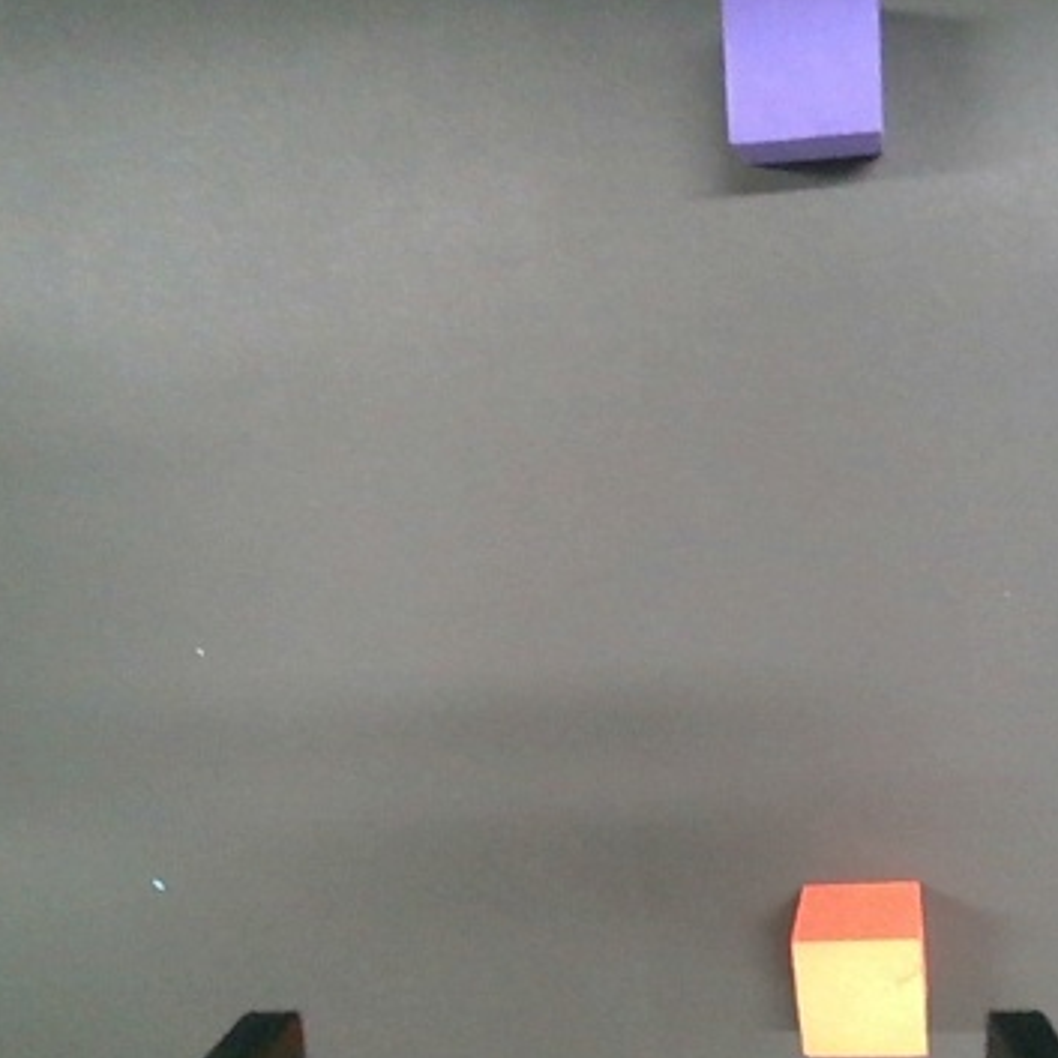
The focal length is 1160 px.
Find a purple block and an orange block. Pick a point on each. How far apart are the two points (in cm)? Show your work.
Purple block: pixel (801, 37), depth ≈ 45.3 cm
Orange block: pixel (855, 930), depth ≈ 55.8 cm
Gap in the image plane ≈ 37.8 cm
Depth gap = 55.8 - 45.3 = 10.5 cm
Straight-line distance = sqrt(gap in the image plane^2 + depth gap^2) = sqrt(37.8^2 + 10.5^2) = 39.2 cm
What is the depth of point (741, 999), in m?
0.630
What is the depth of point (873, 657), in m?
0.571
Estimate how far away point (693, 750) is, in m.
0.599
